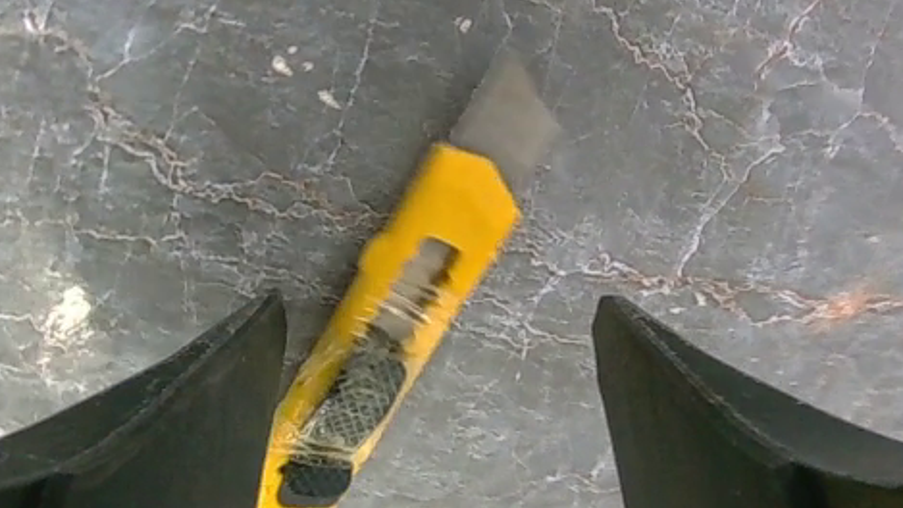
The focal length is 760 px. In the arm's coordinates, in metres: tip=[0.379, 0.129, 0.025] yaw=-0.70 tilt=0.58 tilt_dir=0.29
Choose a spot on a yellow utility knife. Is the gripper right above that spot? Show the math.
Yellow utility knife: at (418, 270)
Going straight down, the gripper lands at: (434, 309)
Gap right in the image: about -0.004 m
Gap up in the image: about 0.009 m
Image right, in the arm's axes = (cos(yaw), sin(yaw)) = (cos(-0.70), sin(-0.70)) = (0.765, -0.644)
Image up, in the arm's axes = (-sin(yaw), cos(yaw)) = (0.644, 0.765)
Move = gap right * image right + gap up * image up = -0.004 * (0.765, -0.644) + 0.009 * (0.644, 0.765) = (0.003, 0.009) m
Target = tip + move = (0.379, 0.129) + (0.003, 0.009) = (0.382, 0.138) m
Distance to move = sqrt(0.003^2 + 0.009^2) = 0.009 m
Lined up (within 0.02 m)? 0.009 < 0.02, so yes
